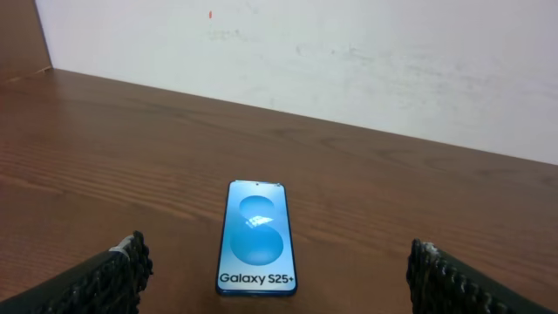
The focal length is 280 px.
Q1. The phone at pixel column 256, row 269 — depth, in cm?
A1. 27.1 cm

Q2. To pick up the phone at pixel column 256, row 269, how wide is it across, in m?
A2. 0.073 m

